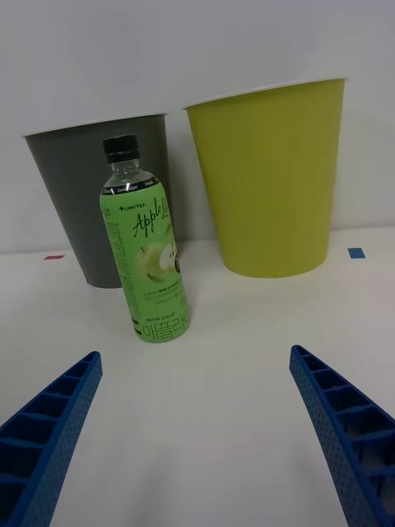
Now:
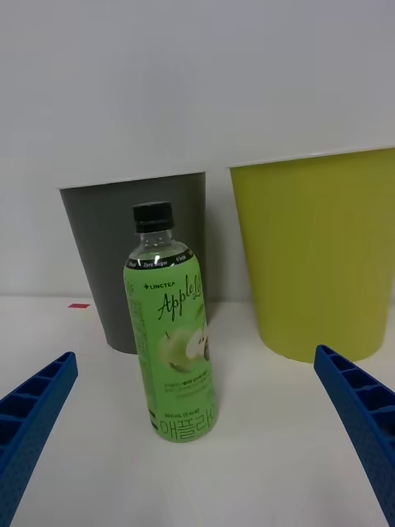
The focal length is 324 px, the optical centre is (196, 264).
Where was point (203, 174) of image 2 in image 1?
[163, 116]
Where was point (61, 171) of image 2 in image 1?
[20, 123]
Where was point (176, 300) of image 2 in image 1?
[148, 219]
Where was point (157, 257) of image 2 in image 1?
[128, 183]
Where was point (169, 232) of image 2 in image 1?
[136, 162]
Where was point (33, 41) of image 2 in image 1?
out of view
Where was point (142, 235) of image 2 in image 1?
[113, 165]
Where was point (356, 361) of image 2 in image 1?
[304, 273]
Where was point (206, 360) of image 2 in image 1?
[177, 271]
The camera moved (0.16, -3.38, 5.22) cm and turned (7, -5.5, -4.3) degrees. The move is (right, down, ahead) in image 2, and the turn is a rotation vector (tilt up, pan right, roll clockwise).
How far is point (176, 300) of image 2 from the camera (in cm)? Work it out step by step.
Same point in image 1: (148, 219)
Lens distortion: small
With the camera's turn undone = (148, 219) rotated by (-7, 5.5, 4.3) degrees = (182, 257)
Parallax in y = 257 - 300 = -43 px
Pixels from centre = 257 - 264 = -7 px
Depth = (focal length · move down - pixels from centre · move ahead) / parallax = (324 · (-3.38) - (-7) · 5.22) / (-43) = (-1095.12 - (-36.54)) / (-43) = -1058.58 / (-43) = 24.6 cm
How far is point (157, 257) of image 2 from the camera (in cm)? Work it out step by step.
Same point in image 1: (128, 183)
Lens distortion: small
With the camera's turn undone = (128, 183) rotated by (-7, 5.5, 4.3) degrees = (166, 221)
Parallax in y = 221 - 257 = -36 px
Pixels from centre = 221 - 264 = -43 px
Depth = (focal length · move down - pixels from centre · move ahead) / parallax = (324 · (-3.38) - (-43) · 5.22) / (-36) = (-1095.12 - (-224.46)) / (-36) = -870.66 / (-36) = 24.2 cm
